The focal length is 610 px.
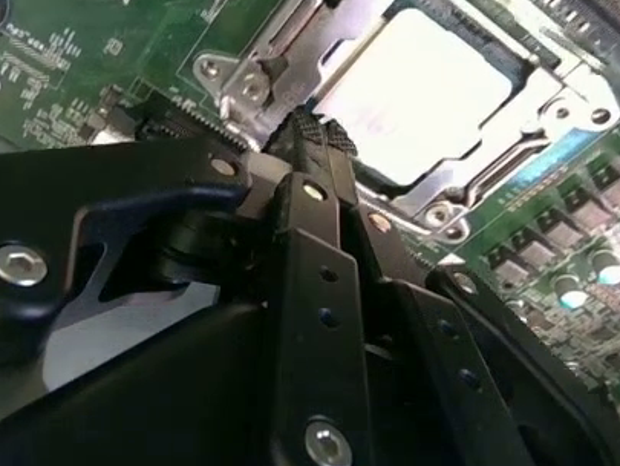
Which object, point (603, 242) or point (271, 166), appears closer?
point (271, 166)

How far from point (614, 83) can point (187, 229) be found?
4.91 inches

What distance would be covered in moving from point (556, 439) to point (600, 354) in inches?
6.09

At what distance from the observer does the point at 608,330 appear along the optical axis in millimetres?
227

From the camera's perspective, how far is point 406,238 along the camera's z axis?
0.670 ft

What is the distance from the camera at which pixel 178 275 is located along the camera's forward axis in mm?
107

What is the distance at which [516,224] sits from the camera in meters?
0.198

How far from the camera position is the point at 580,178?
0.606 feet

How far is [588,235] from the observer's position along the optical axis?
19.9 cm

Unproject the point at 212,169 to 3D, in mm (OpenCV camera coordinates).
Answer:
(-18, -12, 111)

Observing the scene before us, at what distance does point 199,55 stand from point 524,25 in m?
0.085

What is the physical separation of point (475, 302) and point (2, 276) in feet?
0.273

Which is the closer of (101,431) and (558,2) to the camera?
(101,431)

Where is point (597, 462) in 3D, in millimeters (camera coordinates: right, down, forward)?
(41, 32, 91)

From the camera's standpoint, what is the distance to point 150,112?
169 millimetres

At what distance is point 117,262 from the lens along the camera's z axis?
103 mm

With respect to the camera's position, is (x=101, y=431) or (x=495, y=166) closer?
(x=101, y=431)

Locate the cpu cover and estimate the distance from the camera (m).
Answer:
(310,23), 0.151 m
